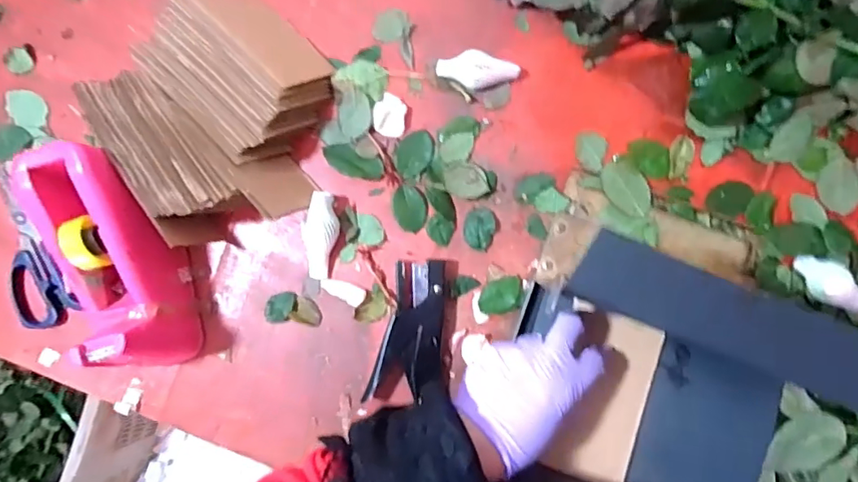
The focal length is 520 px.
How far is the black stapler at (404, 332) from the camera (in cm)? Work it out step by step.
Opposite edges: (402, 261), (365, 403)
Physical span ≈ 14.5 cm
Span in the image = sqrt((402 - 365)^2 + (403 - 261)^2) = 147 px
Distance from the camera = focal length * physical span / span in the image = 520 * 14.5 / 147 = 51.3 cm
